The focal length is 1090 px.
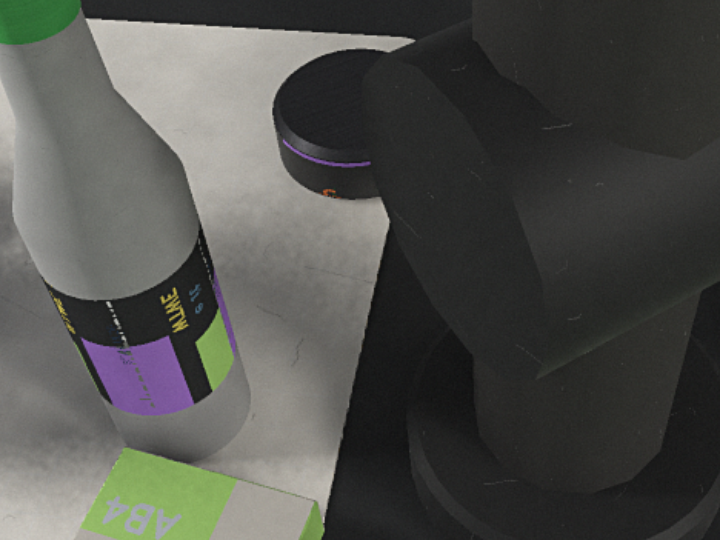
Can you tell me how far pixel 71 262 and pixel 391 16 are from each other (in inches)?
13.66

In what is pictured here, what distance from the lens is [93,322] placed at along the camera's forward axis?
0.391 m

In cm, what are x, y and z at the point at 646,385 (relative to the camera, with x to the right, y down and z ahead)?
(9.5, 3.8, 35.7)

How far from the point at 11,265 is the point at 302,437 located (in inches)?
7.23

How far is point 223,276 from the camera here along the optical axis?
533 mm

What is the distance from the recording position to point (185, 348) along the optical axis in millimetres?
413

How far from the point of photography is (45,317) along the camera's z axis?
0.526 m

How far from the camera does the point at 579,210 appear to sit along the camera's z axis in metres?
0.265

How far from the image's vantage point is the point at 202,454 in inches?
18.33

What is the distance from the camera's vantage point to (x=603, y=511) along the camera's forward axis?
401 mm

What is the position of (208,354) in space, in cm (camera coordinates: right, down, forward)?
(-5.9, 3.3, 42.7)

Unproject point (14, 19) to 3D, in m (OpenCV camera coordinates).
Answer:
(-0.096, -0.069, 0.306)

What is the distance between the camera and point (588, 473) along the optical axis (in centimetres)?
39.5

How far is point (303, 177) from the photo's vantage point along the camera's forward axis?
0.555 metres
